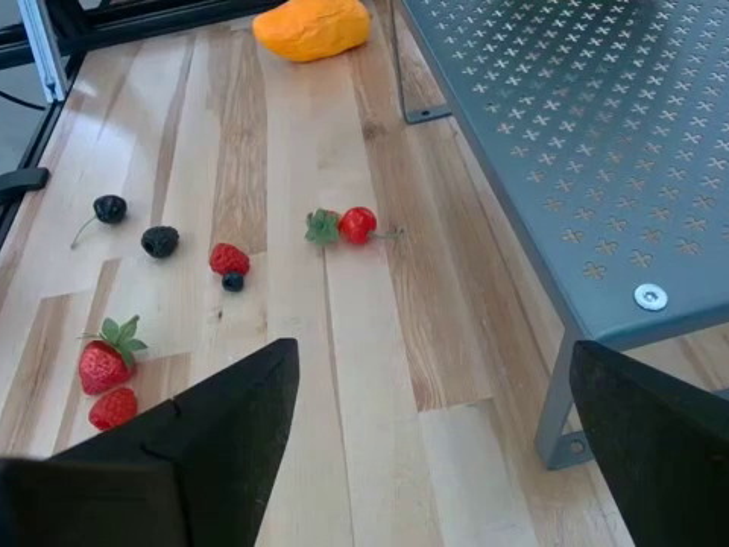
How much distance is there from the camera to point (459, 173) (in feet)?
1.253

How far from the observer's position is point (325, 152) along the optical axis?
0.429 meters

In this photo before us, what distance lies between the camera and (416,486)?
0.248 meters

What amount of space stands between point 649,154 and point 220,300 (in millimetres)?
273

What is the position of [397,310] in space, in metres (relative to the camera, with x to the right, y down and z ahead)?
(0.021, 0.024, 0.316)

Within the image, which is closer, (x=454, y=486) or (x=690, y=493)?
(x=690, y=493)

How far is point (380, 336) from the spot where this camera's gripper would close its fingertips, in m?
0.199

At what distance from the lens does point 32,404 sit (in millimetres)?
324

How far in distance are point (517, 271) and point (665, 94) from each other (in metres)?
0.143

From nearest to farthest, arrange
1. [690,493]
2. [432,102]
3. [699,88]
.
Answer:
[690,493] < [699,88] < [432,102]

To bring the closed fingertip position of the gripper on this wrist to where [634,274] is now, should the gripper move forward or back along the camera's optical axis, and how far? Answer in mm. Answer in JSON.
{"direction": "forward", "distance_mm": 40}

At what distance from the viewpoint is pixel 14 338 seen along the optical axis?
0.364 m

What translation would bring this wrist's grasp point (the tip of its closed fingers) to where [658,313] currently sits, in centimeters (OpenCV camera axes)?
(6.9, -0.7, 3.2)

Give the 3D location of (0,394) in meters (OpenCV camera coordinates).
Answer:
(-0.236, 0.079, 0.334)

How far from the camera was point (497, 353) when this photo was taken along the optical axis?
0.931 ft

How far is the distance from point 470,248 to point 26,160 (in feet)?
1.469

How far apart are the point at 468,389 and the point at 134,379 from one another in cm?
20.9

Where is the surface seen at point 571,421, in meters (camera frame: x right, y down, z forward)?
(0.108, 0.077, 0.250)

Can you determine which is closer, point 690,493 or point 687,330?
point 690,493

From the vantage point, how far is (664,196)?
0.164 m

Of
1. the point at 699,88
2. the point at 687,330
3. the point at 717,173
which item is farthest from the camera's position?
the point at 699,88

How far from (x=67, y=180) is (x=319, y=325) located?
1.031 feet

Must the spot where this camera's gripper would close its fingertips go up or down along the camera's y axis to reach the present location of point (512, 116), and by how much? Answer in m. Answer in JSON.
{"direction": "up", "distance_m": 0.084}

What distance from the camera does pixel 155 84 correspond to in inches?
21.90

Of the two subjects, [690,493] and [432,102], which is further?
[432,102]

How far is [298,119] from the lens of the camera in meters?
0.467

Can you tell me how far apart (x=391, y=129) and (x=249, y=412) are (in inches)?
15.07
